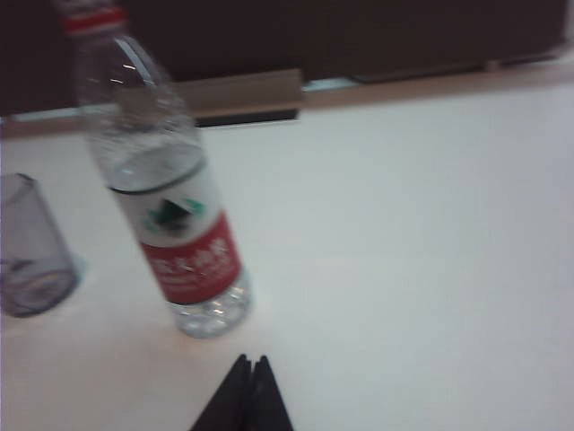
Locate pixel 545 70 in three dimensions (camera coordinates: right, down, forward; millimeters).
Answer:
(400, -227, 646)

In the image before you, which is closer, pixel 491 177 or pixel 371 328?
pixel 371 328

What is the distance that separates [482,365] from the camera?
0.248 meters

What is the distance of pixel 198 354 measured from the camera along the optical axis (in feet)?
0.952

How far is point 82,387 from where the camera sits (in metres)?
0.284

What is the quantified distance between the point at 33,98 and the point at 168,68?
30.8 cm

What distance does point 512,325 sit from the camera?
267mm

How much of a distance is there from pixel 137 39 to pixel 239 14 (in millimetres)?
193

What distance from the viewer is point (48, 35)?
0.742 meters

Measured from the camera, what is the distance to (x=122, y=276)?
38.2cm

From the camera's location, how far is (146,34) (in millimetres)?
719

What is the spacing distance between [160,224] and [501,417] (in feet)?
0.719

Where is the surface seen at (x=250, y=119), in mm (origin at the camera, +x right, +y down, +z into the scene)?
(-70, -158, 683)

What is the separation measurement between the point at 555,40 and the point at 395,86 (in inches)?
9.88

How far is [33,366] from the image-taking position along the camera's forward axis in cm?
30.7

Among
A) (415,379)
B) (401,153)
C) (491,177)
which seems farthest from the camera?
(401,153)

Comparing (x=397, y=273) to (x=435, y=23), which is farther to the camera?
(x=435, y=23)

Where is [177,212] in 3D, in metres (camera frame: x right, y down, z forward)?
(-0.068, -0.001, 0.243)

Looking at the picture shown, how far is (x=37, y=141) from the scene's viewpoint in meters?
0.780

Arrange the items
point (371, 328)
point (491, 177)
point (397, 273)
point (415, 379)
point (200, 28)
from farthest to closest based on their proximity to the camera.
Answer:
point (200, 28)
point (491, 177)
point (397, 273)
point (371, 328)
point (415, 379)

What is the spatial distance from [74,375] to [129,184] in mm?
159

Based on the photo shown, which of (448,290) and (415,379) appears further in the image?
(448,290)

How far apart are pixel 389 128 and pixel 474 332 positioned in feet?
1.147
